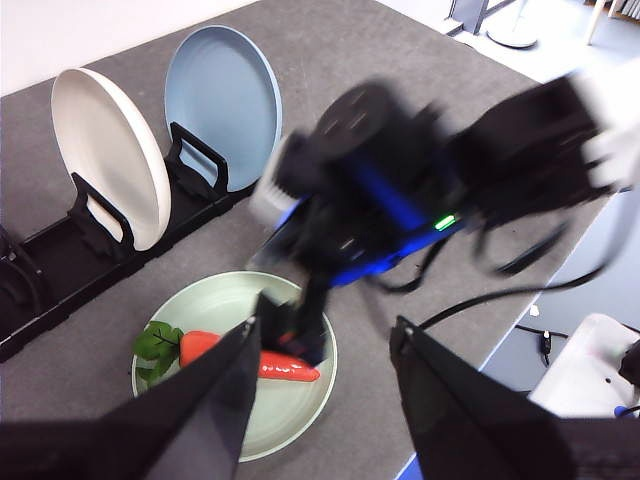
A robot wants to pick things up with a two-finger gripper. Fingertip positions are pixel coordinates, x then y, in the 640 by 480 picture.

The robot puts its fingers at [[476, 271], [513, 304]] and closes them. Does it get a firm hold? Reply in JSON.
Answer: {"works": false, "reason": "misses"}

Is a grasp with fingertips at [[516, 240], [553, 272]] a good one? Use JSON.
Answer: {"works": true}

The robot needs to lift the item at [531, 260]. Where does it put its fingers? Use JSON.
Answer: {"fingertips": [[516, 240], [545, 276]]}

